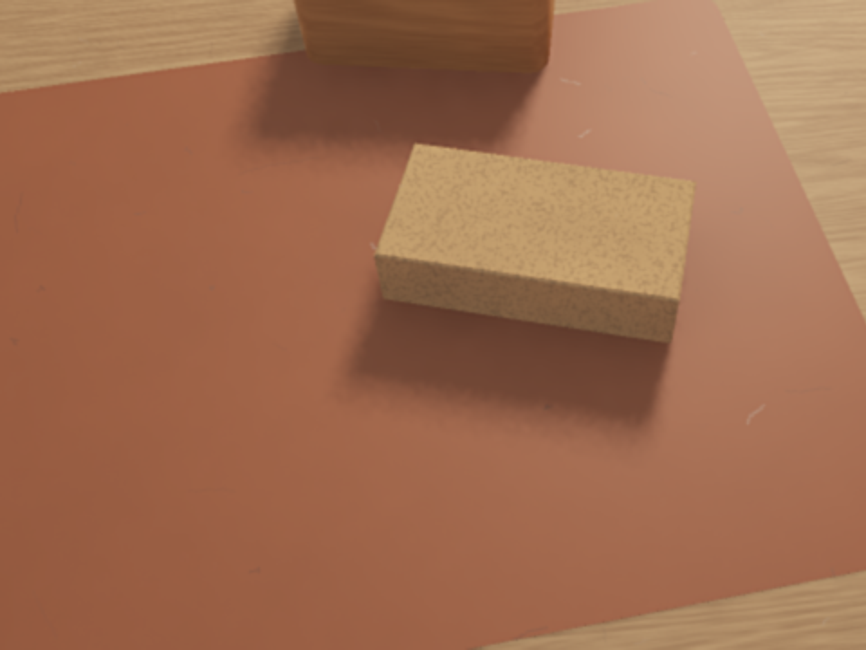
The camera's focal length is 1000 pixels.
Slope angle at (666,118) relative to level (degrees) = 0
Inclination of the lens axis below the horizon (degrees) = 55
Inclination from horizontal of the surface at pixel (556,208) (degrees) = 0
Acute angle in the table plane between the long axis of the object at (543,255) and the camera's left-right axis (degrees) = 14
